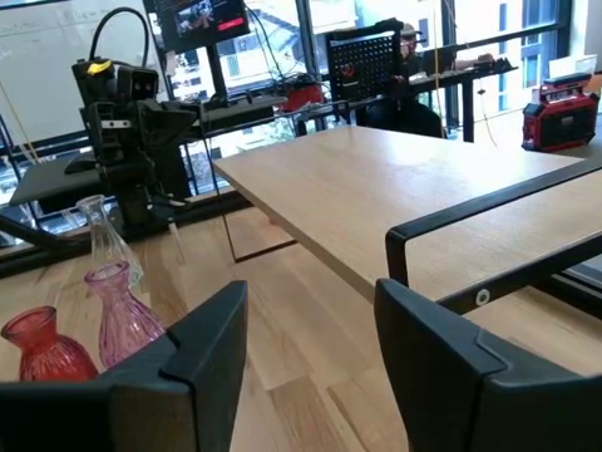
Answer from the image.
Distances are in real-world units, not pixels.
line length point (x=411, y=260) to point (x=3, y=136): 3614 millimeters
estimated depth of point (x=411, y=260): 196 millimeters
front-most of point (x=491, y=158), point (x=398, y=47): point (x=491, y=158)
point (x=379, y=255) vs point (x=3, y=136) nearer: point (x=379, y=255)
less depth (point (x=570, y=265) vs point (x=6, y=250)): point (x=570, y=265)
